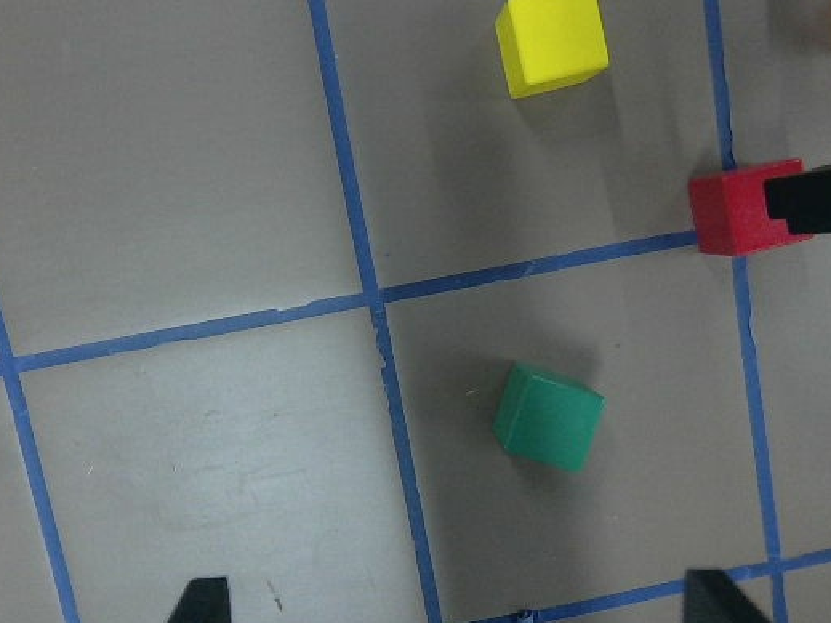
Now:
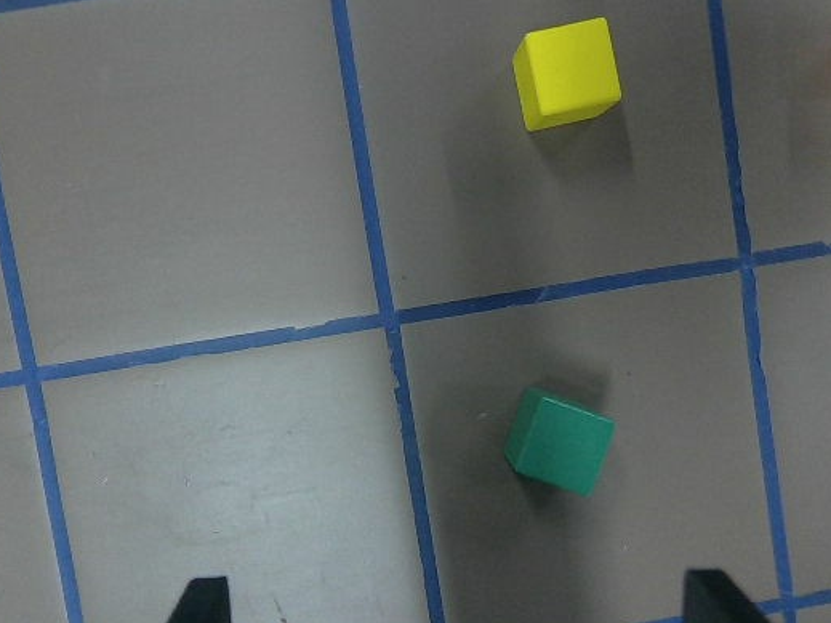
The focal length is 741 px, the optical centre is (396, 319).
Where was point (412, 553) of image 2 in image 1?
[403, 530]
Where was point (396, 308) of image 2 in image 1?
[380, 286]
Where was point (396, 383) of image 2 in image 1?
[382, 362]
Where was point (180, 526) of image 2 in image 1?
[169, 512]
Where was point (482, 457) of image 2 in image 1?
[472, 434]
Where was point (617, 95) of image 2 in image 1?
[604, 61]
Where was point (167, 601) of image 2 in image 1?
[159, 585]
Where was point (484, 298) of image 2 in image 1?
[470, 274]
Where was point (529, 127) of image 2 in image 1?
[513, 95]
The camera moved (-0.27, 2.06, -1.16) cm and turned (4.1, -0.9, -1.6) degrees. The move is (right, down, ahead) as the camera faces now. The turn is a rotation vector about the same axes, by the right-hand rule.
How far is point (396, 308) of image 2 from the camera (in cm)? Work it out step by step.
In image 1: (380, 286)
Lens distortion: small
Without the rotation = (380, 286) rotated by (-4.1, 0.9, 1.6) degrees = (392, 339)
Shift in y = 339 − 308 = 31 px
Pixels from centre = 339 − 319 = 20 px
Depth = (focal length × move down − pixels from centre × move ahead) / shift = (741 × 2.06 − 20 × (-1.16)) / 31 = (1526.46 − (-23.2)) / 31 = 1549.66 / 31 = 50.0 cm
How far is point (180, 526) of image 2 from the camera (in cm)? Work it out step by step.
In image 1: (169, 512)
Lens distortion: small
Without the rotation = (169, 512) rotated by (-4.1, 0.9, 1.6) degrees = (171, 562)
Shift in y = 562 − 526 = 36 px
Pixels from centre = 562 − 319 = 243 px
Depth = (focal length × move down − pixels from centre × move ahead) / shift = (741 × 2.06 − 243 × (-1.16)) / 36 = (1526.46 − (-281.88)) / 36 = 1808.34 / 36 = 50.2 cm
